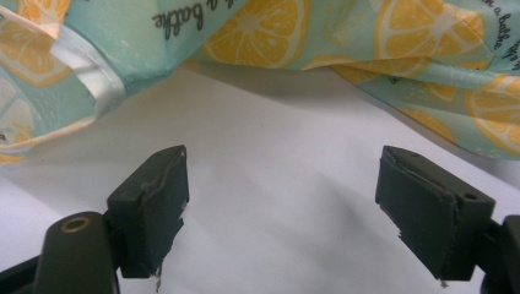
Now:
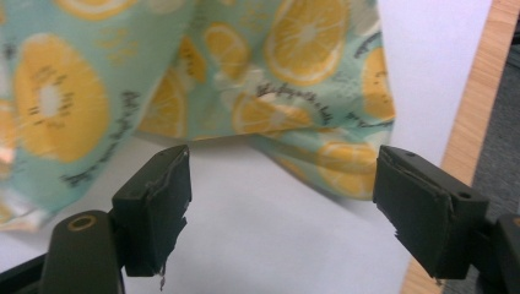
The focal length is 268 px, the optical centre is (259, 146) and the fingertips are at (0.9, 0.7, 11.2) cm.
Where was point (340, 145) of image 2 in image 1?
[518, 78]
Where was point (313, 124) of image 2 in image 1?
[482, 44]
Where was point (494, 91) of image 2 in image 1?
out of view
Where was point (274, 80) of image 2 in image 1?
out of view
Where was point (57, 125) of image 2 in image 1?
out of view
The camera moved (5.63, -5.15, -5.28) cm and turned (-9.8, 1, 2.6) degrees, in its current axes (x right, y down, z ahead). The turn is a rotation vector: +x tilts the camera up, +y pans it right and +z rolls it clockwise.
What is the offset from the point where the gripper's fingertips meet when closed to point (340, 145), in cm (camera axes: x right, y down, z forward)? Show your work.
Same point in image 1: (518, 78)
Lens distortion: small
With the camera's turn undone = (518, 78) rotated by (9.8, -1, -2.6) degrees = (521, 16)
Parallax in x = 521 - 340 = 181 px
Pixels from centre = 521 - 259 = 262 px
Depth = (focal length · move right - pixels from centre · move ahead) / parallax = (268 · 5.63 - 262 · (-5.28)) / 181 = (1508.84 - (-1383.36)) / 181 = 2892.2 / 181 = 16.0 cm
Right of the camera = (x - centre x) · depth / focal length = (340 - 259) · 16.0 / 268 = 4.8 cm
Down from the camera = (y - centre y) · depth / focal length = (145 - 146) · 16.0 / 268 = -0.1 cm
Offset = (right, down, depth) - fingertips = (4.8, -0.1, 16.0) - (0.9, 0.7, 11.2) = (3.9, -0.8, 4.8) cm
Between the fingers? no
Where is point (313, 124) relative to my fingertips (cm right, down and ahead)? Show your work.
Same point in image 1: (482, 44)
Lens distortion: small
With the camera's turn undone = (482, 44) rotated by (9.8, -1, -2.6) degrees = (487, -22)
Parallax in x = 487 - 313 = 174 px
Pixels from centre = 487 - 259 = 228 px
Depth = (focal length · move right - pixels from centre · move ahead) / parallax = (268 · 5.63 - 228 · (-5.28)) / 174 = (1508.84 - (-1203.84)) / 174 = 2712.68 / 174 = 15.6 cm
Right of the camera = (x - centre x) · depth / focal length = (313 - 259) · 15.6 / 268 = 3.1 cm
Down from the camera = (y - centre y) · depth / focal length = (124 - 146) · 15.6 / 268 = -1.3 cm
Offset = (right, down, depth) - fingertips = (3.1, -1.3, 15.6) - (0.9, 0.7, 11.2) = (2.2, -2.0, 4.4) cm
Between the fingers? no
